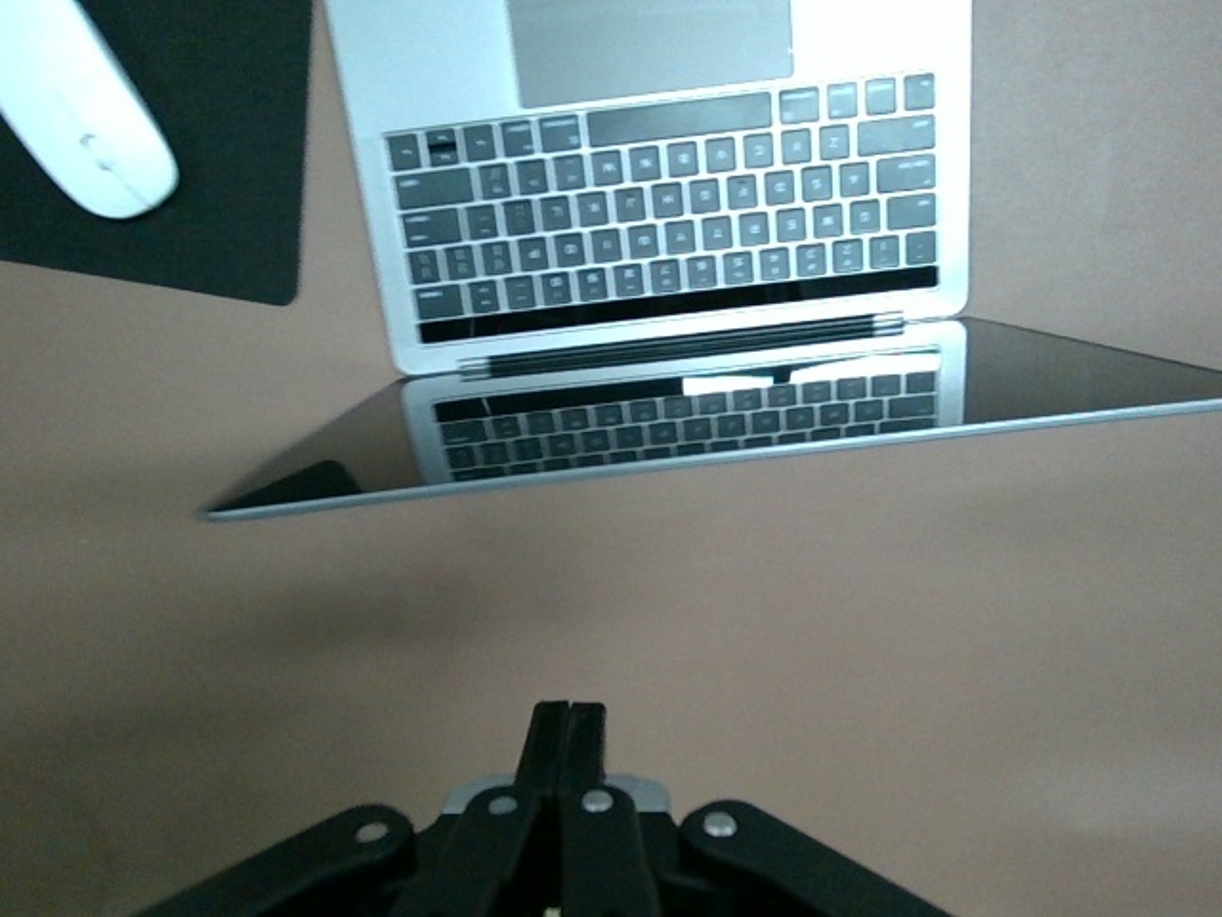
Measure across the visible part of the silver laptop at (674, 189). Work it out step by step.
Real size ≈ 30.3 cm
Edges: (361, 189), (967, 189)
Apparent size = 967 − 361 = 606 px
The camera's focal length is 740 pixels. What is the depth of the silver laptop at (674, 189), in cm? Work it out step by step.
Distance = focal length × real size ÷ apparent size = 740 × 30.3 ÷ 606 = 37.0 cm
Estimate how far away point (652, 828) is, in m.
0.117
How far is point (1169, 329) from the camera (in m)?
0.392
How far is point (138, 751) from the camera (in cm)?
45.9
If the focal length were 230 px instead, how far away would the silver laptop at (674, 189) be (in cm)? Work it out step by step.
Distance = focal length × real size ÷ apparent size = 230 × 30.3 ÷ 606 = 11.5 cm
